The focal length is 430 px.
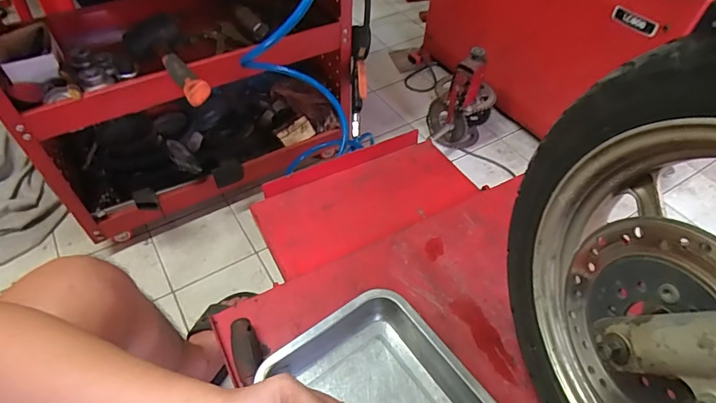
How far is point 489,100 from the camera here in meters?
1.23

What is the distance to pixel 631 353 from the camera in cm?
30.5

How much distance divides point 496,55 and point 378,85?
0.40 meters

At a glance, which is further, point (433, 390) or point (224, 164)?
point (224, 164)

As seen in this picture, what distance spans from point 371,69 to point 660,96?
4.278ft

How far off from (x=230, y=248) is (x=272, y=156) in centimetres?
25.3

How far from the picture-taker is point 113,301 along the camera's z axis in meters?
0.43

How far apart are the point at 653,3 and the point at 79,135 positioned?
141.1 centimetres

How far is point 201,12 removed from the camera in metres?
1.06

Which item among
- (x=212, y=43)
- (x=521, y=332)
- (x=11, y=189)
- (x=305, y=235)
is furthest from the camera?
(x=11, y=189)

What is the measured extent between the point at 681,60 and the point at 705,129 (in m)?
0.05

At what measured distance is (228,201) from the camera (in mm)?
1129

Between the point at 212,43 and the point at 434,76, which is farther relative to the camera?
the point at 434,76

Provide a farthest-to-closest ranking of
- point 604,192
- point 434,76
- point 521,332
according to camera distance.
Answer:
1. point 434,76
2. point 521,332
3. point 604,192

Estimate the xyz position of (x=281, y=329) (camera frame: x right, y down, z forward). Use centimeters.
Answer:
(-10.1, 16.9, 57.0)

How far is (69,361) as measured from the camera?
32.4 cm

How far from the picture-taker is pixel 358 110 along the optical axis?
1.04m

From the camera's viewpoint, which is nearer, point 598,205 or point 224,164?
point 598,205

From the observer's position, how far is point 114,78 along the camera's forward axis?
82.1 cm

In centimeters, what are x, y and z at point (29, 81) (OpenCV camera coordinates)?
(-61.7, -22.5, 81.2)

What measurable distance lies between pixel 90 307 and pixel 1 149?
1.00 meters

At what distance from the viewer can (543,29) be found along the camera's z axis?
3.923ft

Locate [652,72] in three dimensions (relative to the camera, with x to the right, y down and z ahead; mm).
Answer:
(227, -99, 333)
